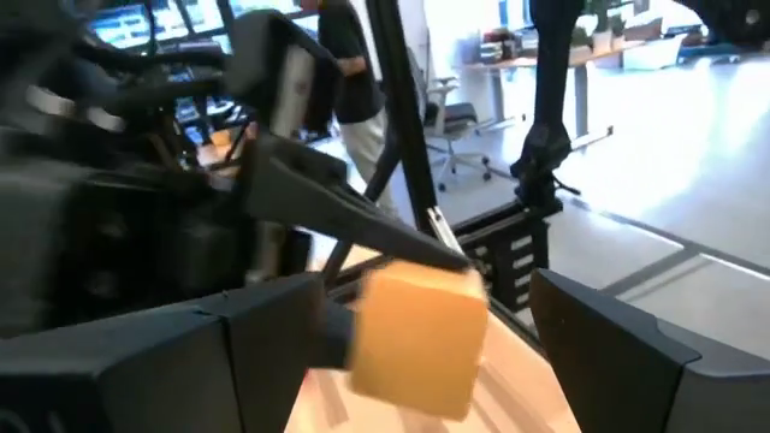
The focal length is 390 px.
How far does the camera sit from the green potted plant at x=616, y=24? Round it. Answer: Close to 124 inches.
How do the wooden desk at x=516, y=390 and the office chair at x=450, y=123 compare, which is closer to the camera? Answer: It looks like the wooden desk is nearer.
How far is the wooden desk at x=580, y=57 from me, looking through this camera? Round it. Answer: Approximately 120 inches.
